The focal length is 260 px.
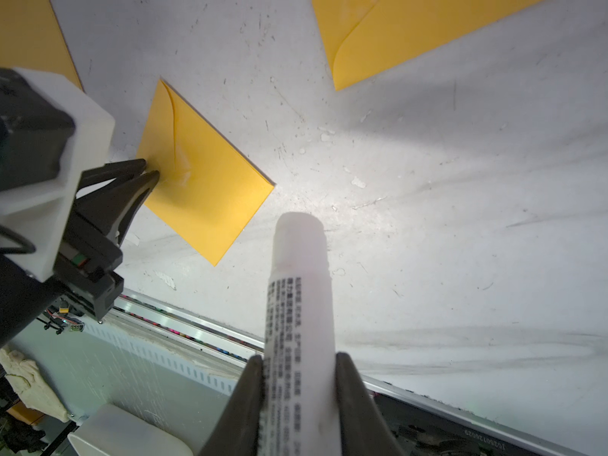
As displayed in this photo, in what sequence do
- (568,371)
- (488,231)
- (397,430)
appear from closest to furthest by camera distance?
(488,231), (568,371), (397,430)

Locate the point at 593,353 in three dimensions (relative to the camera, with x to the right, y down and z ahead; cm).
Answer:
(19.8, 8.0, 18.2)

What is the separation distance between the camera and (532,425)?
0.226 metres

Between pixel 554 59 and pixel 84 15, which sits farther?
pixel 84 15

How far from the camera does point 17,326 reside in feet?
0.448

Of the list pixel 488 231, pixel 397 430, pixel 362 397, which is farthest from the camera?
pixel 397 430

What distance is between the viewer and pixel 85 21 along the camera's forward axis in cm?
17.8

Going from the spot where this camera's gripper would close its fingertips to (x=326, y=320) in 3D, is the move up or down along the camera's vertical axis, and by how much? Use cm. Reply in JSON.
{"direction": "up", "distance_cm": 2.0}

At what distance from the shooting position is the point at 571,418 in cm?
21.1

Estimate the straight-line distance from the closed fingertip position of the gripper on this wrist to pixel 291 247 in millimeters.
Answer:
42

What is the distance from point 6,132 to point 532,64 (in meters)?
0.218

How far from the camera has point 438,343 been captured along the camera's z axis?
216 mm

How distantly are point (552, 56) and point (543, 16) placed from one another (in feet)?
0.055

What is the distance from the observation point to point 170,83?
7.13 inches

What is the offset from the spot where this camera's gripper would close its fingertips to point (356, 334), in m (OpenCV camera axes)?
(0.050, 0.042, 0.142)

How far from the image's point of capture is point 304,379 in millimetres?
74

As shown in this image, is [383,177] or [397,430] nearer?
[383,177]

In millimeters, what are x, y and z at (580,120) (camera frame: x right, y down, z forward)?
(137, -50, 130)

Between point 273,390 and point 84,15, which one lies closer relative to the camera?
point 273,390

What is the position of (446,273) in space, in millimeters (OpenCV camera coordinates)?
(102, 30, 186)

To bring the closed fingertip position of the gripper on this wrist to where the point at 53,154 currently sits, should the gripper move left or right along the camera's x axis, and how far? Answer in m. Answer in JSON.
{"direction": "left", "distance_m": 0.098}

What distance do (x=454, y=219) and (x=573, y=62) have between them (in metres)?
0.086

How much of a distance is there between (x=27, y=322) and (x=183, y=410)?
37.6cm

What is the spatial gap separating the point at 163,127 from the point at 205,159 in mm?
40

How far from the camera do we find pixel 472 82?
0.441 feet

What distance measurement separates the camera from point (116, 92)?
197mm

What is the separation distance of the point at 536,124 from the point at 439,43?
0.212 feet
